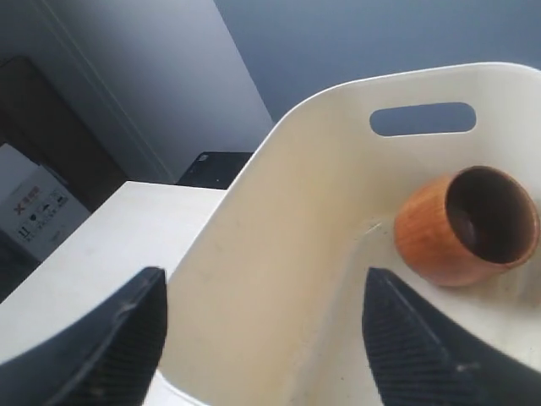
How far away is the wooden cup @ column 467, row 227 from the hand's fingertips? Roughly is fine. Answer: 0.25 metres, roughly.
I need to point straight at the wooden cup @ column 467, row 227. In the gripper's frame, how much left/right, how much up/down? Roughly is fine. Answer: Move the gripper 0.15 metres to the right and 0.07 metres down.
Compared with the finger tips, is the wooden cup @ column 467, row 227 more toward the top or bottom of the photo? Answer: The wooden cup @ column 467, row 227 is nearer the top of the photo than the finger tips.
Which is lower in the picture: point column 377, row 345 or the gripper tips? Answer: In the picture, point column 377, row 345 appears lower than the gripper tips.
